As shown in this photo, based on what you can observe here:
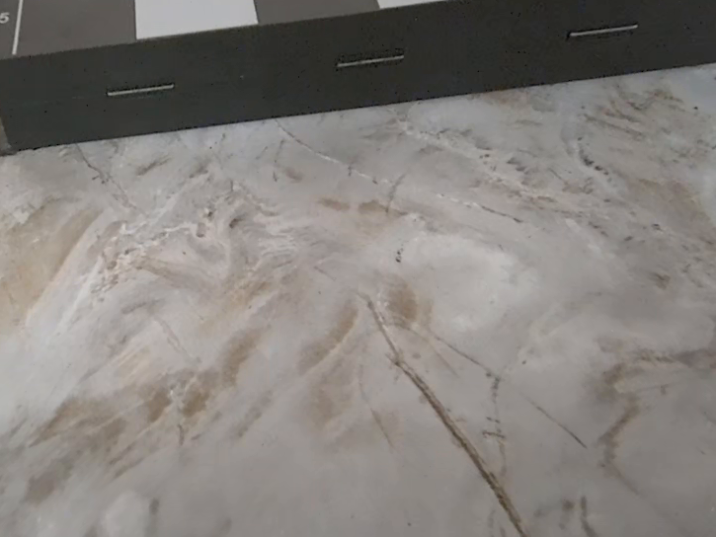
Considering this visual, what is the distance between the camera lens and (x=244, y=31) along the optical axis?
204 millimetres

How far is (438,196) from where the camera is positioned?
0.748 feet

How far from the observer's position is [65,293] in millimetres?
191

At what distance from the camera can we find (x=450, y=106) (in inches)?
9.89

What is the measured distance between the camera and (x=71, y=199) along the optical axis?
20.9cm

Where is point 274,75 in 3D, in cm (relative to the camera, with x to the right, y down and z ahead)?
(-3.0, -6.1, 22.1)

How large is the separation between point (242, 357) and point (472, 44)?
0.13 m

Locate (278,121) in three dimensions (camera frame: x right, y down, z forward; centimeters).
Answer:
(-3.0, -5.0, 23.8)

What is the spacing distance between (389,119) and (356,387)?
0.10 m

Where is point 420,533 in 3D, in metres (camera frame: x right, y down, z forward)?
(0.013, 0.059, 0.170)

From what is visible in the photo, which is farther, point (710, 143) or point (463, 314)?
point (710, 143)

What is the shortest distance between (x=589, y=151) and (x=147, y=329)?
158 millimetres

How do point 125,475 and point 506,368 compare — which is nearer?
point 125,475

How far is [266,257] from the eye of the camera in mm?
207

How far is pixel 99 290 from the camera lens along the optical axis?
193 millimetres

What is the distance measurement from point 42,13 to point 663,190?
208mm

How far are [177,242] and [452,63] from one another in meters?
0.11

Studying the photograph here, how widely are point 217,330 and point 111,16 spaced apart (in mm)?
102

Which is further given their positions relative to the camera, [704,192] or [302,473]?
[704,192]

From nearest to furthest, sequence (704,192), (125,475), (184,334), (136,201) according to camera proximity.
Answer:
(125,475)
(184,334)
(136,201)
(704,192)

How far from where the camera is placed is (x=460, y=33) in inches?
9.08

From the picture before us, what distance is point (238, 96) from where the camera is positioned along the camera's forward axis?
0.22 metres

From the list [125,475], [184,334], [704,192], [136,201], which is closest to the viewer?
[125,475]
